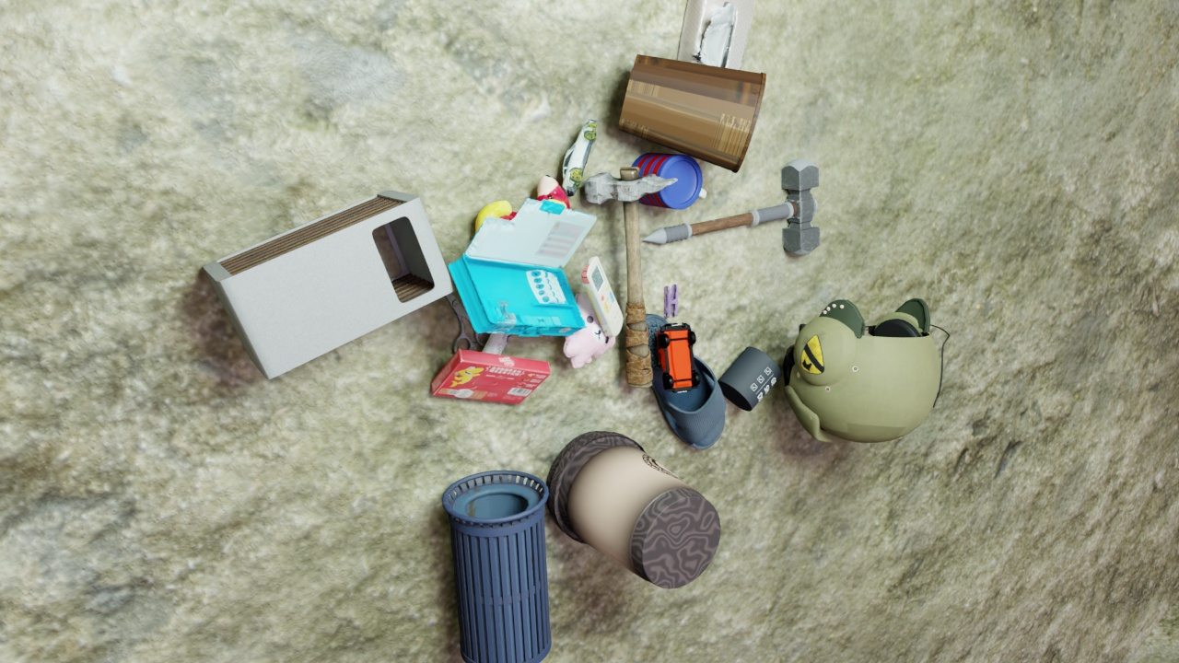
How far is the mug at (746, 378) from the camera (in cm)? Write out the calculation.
Edge pixels: (769, 357), (729, 401)
True span across the view: about 9.7 cm
Apparent span = sqrt((769 - 729)^2 + (401 - 357)^2) = 59 px
Focal length: about 850 px
Distance = focal length * true span / apparent span = 850 * 9.7 / 59 = 139.7 cm
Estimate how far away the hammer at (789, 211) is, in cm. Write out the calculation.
Edge pixels: (648, 243), (809, 161)
True span across the view: about 27.6 cm
Apparent span = sqrt((809 - 648)^2 + (243 - 161)^2) = 181 px
Distance = focal length * true span / apparent span = 850 * 27.6 / 181 = 129.6 cm
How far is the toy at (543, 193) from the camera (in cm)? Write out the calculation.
Edge pixels: (475, 218), (569, 193)
True span across the view: about 12.7 cm
Apparent span = sqrt((569 - 475)^2 + (218 - 193)^2) = 97 px
Distance = focal length * true span / apparent span = 850 * 12.7 / 97 = 111.3 cm
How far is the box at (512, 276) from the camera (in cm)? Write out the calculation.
Edge pixels: (473, 329), (595, 217)
True span across the view: about 20.5 cm
Apparent span = sqrt((595 - 473)^2 + (329 - 217)^2) = 166 px
Distance = focal length * true span / apparent span = 850 * 20.5 / 166 = 105.0 cm
